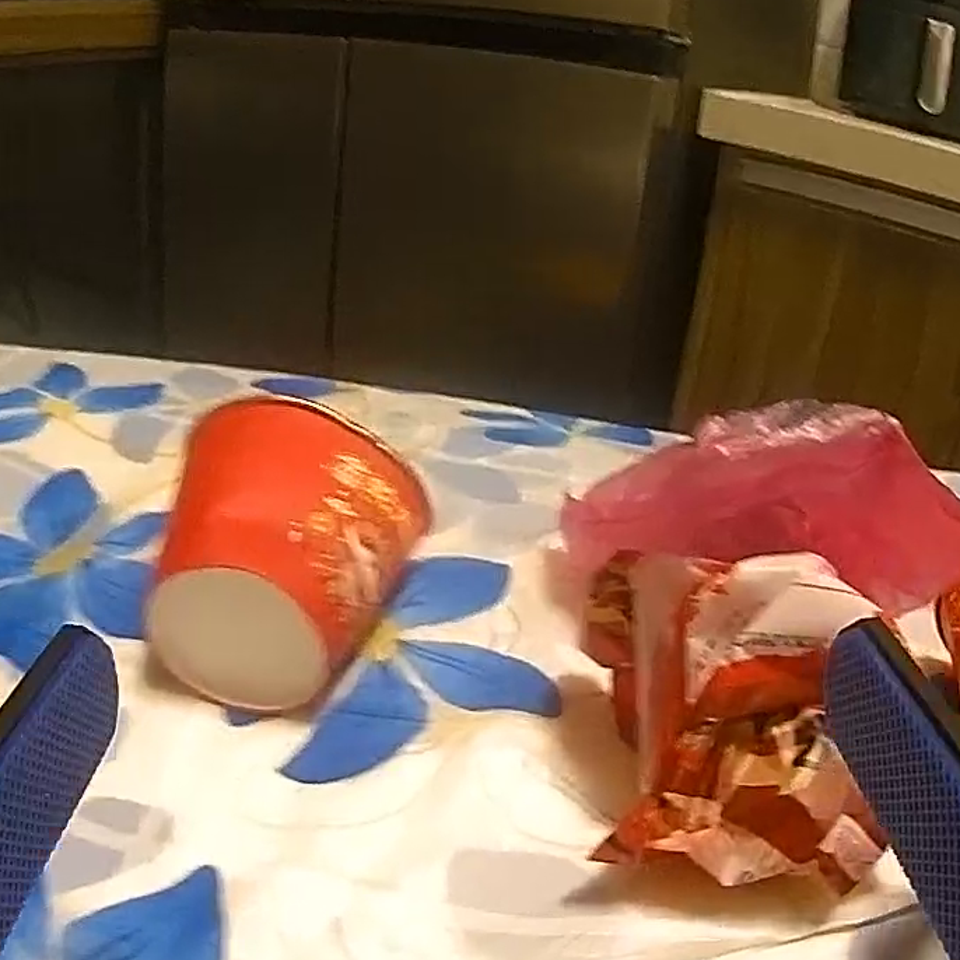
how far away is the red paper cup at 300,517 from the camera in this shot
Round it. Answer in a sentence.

In camera coordinates, the red paper cup at 300,517 has a depth of 23 cm.

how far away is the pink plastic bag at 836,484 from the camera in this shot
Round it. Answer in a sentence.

In camera coordinates, the pink plastic bag at 836,484 has a depth of 22 cm.

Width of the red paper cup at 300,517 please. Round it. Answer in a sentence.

A gripper closing on the red paper cup at 300,517 needs an opening of about 6 cm.

